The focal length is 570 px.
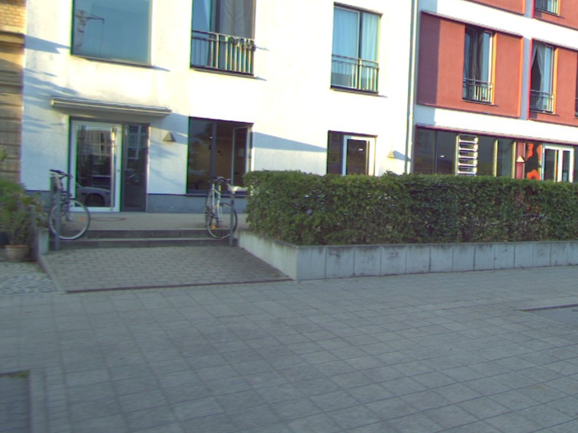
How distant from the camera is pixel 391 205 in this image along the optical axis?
951 centimetres

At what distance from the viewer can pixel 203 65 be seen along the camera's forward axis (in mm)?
14966

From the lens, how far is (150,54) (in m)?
14.4

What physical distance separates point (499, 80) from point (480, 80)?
2.28 ft

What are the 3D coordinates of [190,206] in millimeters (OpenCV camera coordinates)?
(-2410, -251, 15053)

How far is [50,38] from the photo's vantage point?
13.6 meters

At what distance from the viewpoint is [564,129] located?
2021cm

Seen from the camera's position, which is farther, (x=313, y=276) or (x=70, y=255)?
(x=70, y=255)

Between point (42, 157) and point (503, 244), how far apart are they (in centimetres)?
1013

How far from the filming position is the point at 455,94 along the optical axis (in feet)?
59.2

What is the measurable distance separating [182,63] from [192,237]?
215 inches

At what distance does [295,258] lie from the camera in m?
8.72

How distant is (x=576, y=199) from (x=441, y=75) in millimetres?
7774

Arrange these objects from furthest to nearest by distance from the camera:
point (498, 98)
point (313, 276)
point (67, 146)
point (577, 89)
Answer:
point (577, 89) → point (498, 98) → point (67, 146) → point (313, 276)

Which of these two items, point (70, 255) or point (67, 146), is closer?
point (70, 255)

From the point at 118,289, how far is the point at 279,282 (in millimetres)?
2105

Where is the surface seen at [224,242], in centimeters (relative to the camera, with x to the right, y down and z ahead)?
(-117, 46, 1120)

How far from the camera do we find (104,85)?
1405 cm

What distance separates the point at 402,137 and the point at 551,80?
275 inches

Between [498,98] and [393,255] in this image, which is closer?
[393,255]

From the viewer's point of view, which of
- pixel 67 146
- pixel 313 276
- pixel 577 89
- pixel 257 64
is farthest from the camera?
pixel 577 89

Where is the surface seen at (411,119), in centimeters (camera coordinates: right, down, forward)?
(383, -291, 1750)

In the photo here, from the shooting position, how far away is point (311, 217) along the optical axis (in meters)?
9.03
